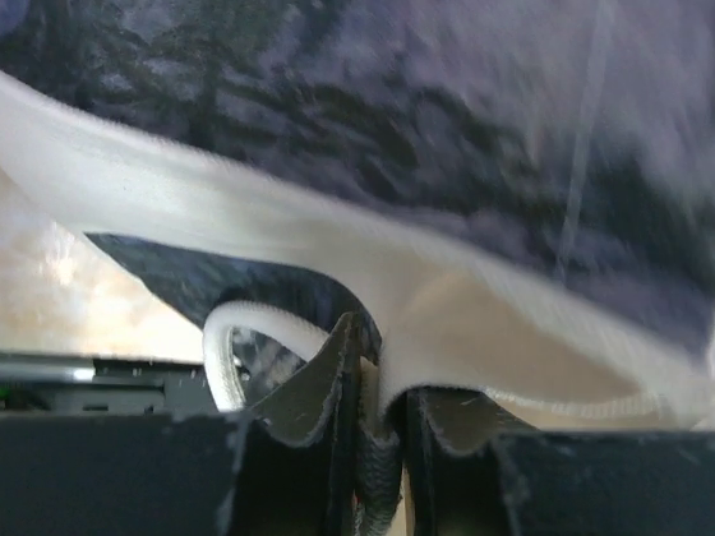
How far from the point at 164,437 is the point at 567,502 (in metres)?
0.026

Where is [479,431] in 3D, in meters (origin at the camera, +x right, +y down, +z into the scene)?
(0.018, 0.024, 0.071)

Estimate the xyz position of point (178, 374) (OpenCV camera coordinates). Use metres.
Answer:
(-0.134, 0.080, 0.378)

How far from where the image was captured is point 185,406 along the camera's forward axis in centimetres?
38.3

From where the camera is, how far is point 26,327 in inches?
12.54

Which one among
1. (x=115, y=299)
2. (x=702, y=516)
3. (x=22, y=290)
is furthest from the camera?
(x=115, y=299)

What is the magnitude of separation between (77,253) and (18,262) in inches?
1.21

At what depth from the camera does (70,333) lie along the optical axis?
33.3 centimetres

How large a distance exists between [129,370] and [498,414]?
1.119 ft

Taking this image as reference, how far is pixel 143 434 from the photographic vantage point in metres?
0.034

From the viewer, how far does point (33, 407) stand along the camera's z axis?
318 millimetres

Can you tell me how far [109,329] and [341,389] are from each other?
30.0cm

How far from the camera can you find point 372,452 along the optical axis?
10.1 centimetres

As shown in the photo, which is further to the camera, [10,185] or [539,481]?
[10,185]

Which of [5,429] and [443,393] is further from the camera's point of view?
[443,393]

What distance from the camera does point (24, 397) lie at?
0.321m

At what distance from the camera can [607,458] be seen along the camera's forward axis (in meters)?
0.031

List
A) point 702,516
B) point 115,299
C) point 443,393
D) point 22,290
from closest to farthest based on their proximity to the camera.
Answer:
point 702,516, point 443,393, point 22,290, point 115,299

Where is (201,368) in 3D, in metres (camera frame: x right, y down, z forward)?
(-0.119, 0.077, 0.387)

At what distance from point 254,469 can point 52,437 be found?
0.048 feet

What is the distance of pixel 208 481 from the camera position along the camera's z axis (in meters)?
0.032

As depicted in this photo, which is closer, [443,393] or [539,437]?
[539,437]
